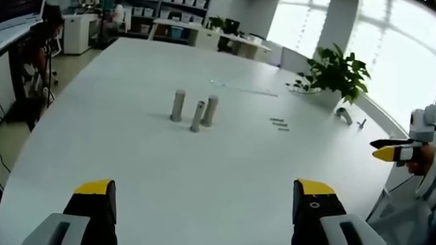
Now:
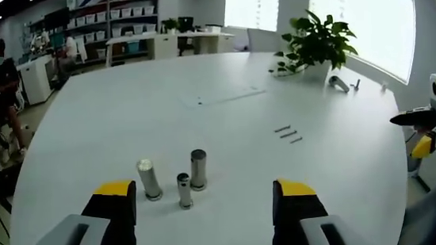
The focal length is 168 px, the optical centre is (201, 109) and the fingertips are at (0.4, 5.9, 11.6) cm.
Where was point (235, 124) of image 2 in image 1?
[244, 105]
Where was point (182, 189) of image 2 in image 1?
[198, 110]
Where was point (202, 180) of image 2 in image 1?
[209, 122]
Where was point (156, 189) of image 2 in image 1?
[179, 113]
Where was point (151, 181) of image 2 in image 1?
[180, 104]
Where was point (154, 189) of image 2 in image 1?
[178, 112]
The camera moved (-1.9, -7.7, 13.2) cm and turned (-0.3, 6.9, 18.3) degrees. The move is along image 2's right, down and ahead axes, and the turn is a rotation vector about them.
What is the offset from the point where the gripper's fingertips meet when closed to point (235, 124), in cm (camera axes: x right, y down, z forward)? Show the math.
Match in image 1: (244, 105)
Lens distortion: small
With the camera's turn undone = (244, 105) rotated by (0.3, -6.9, -18.3) degrees = (220, 94)
Disparity in y = 94 − 124 = -30 px
Pixels from centre = 94 − 109 = -15 px
Depth = (focal length × move down − pixels from centre × move ahead) / disparity = (168 × (-7.7) − (-15) × 13.2) / (-30) = (-1293.6 − (-198)) / (-30) = -1095.6 / (-30) = 36.5 cm
Right of the camera ≈ 7.4 cm
Down from the camera ≈ 3.4 cm
Offset = (right, down, depth) − fingertips = (7.4, 3.4, 36.5) − (0.4, 5.9, 11.6) = (7.0, -2.5, 24.9) cm
Between the fingers? no
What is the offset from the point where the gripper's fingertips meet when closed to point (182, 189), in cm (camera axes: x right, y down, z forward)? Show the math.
Match in image 1: (198, 110)
Lens distortion: small
With the camera's turn undone = (198, 110) rotated by (0.3, -6.9, -18.3) degrees = (178, 113)
Disparity in y = 113 − 189 = -76 px
Pixels from centre = 113 − 109 = 4 px
Depth = (focal length × move down − pixels from centre × move ahead) / disparity = (168 × (-7.7) − 4 × 13.2) / (-76) = (-1293.6 − 52.8) / (-76) = -1346.4 / (-76) = 17.7 cm
Right of the camera ≈ -2.2 cm
Down from the camera ≈ 9.2 cm
Offset = (right, down, depth) − fingertips = (-2.2, 9.2, 17.7) − (0.4, 5.9, 11.6) = (-2.6, 3.3, 6.1) cm
Between the fingers? no
